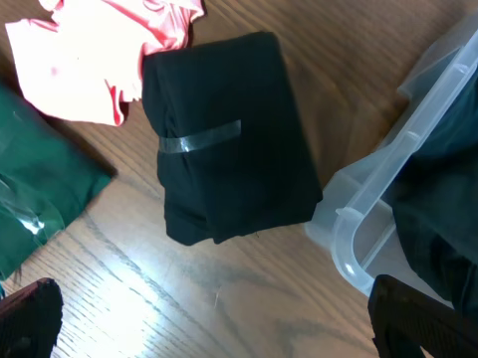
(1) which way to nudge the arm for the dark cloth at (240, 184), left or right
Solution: Confirmed: right.
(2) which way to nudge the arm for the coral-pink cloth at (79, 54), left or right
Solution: Confirmed: left.
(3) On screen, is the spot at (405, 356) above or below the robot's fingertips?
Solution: In the picture, the spot at (405, 356) is below the robot's fingertips.
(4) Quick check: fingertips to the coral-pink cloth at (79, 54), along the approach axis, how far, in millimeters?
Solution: Approximately 239 mm.
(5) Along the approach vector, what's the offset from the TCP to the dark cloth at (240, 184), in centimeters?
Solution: Around 16.8 cm forward.
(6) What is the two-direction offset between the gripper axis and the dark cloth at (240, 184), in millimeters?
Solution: It's 27 mm right and 49 mm down.
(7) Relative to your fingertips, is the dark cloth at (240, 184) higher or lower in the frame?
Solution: The dark cloth at (240, 184) is higher in the frame.
